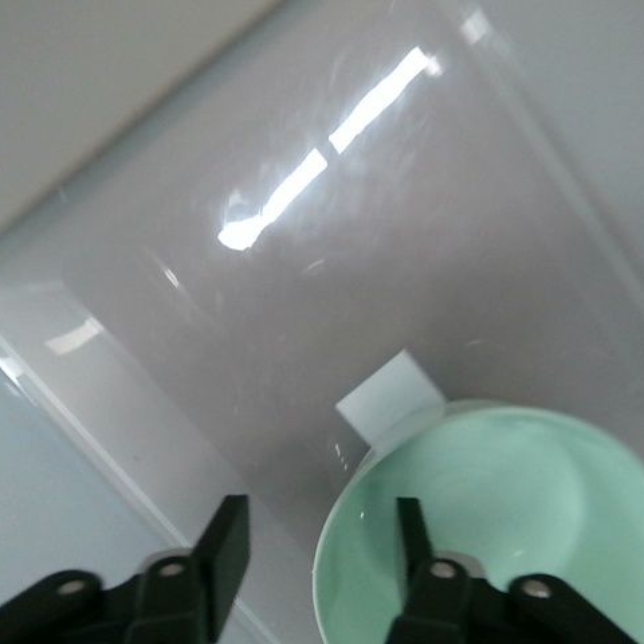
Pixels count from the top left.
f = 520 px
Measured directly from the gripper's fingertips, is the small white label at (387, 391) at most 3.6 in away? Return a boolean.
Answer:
True
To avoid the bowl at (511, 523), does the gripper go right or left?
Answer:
Left
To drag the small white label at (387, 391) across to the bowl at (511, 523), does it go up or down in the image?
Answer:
Down
